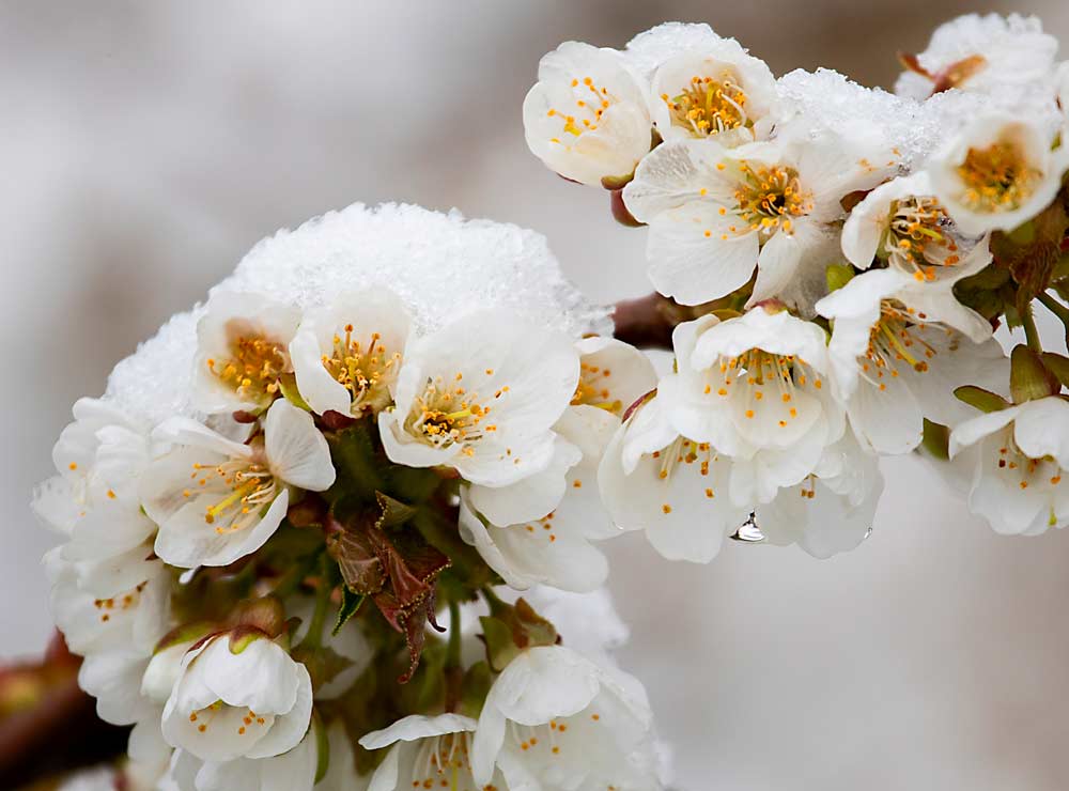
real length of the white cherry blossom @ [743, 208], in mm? Roughly 28 millimetres
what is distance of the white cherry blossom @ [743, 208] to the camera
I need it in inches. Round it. Roughly 8 inches
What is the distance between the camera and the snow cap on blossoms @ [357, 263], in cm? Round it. Roughly 21 centimetres
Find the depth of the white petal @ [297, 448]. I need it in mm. Roughly 198 millimetres
